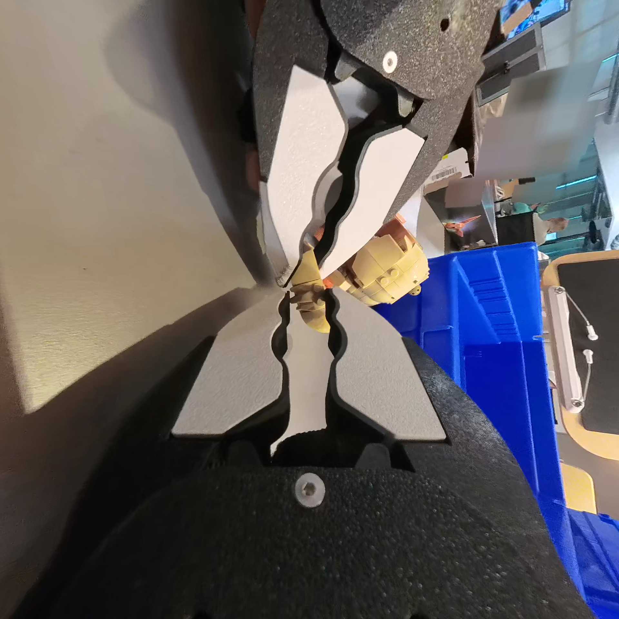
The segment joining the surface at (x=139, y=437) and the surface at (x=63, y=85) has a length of 13 cm.
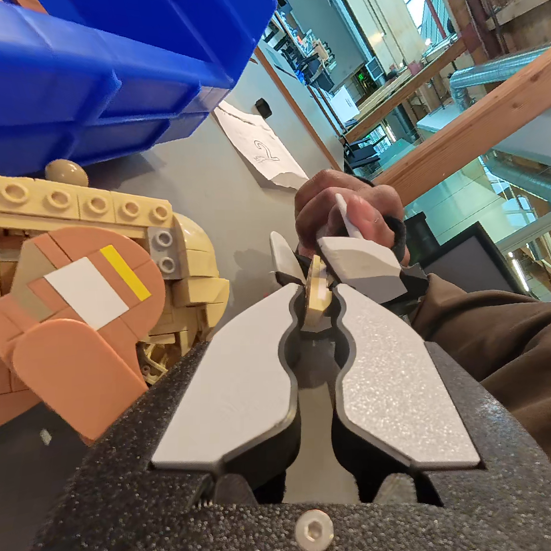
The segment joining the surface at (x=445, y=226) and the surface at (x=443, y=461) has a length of 469 cm.
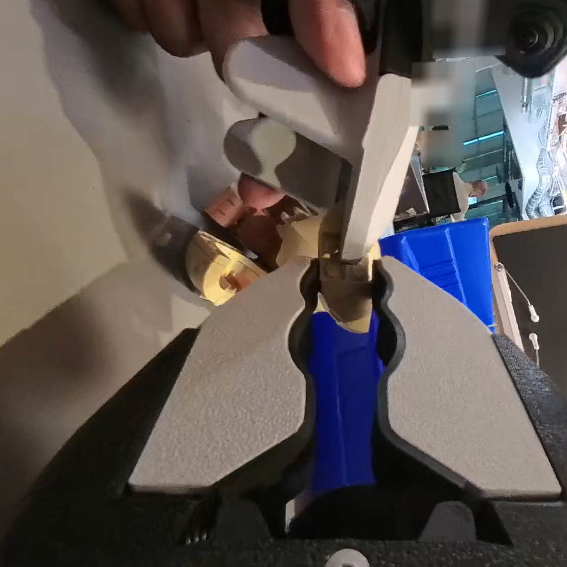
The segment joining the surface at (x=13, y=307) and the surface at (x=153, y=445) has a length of 7 cm.
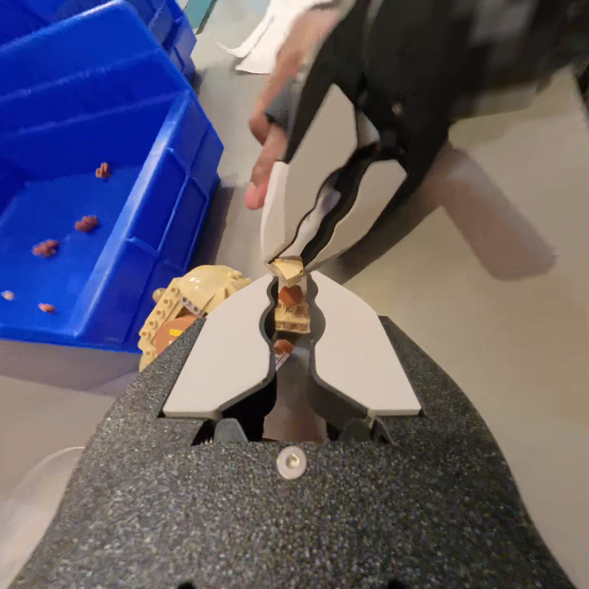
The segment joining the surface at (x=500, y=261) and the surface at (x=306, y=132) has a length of 15 cm.
